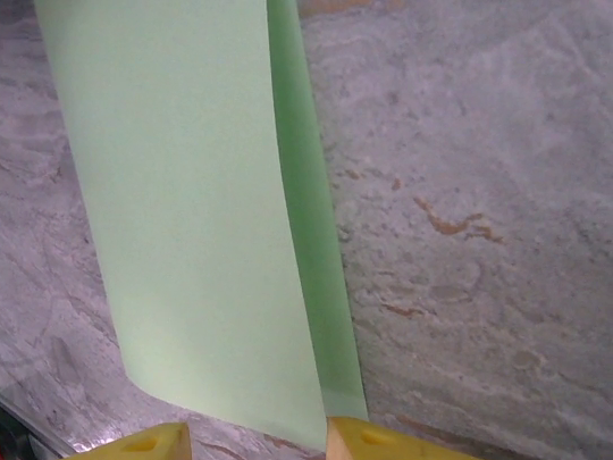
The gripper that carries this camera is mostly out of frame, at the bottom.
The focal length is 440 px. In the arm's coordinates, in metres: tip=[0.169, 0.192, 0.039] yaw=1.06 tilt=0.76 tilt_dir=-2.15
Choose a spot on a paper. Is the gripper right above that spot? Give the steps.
Paper: at (164, 80)
Spot straight below the gripper: (333, 382)
Error right in the image ≈ -0.055 m
Error up in the image ≈ 0.071 m
Image right, in the arm's axes = (cos(yaw), sin(yaw)) = (cos(1.06), sin(1.06)) = (0.489, 0.872)
Image up, in the arm's axes = (-sin(yaw), cos(yaw)) = (-0.872, 0.489)
Move = error right × image right + error up × image up = -0.055 × (0.489, 0.872) + 0.071 × (-0.872, 0.489) = (-0.089, -0.013) m
New position = tip + move = (0.169, 0.192) + (-0.089, -0.013) = (0.080, 0.179) m
Length of the move = √((-0.089)² + (-0.013)²) = 0.090 m
Lined up (within 0.02 m)? 0.090 ≥ 0.02, so no
